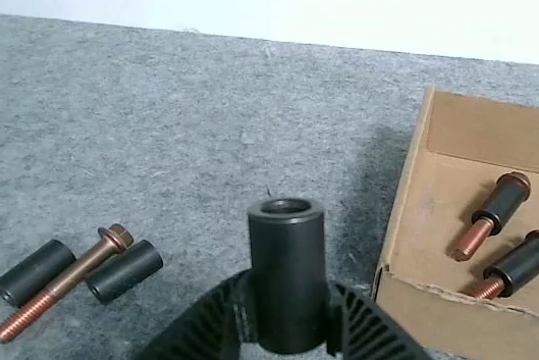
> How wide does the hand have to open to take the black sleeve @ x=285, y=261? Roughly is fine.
2 cm
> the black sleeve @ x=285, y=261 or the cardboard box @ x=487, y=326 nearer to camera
the black sleeve
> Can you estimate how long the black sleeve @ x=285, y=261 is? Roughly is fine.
4 cm
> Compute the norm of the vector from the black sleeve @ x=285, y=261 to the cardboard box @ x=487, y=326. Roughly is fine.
11 cm
